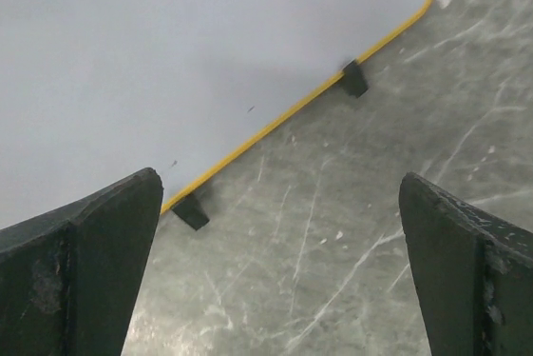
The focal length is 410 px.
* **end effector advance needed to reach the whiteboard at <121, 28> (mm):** 93
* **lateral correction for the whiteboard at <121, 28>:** left
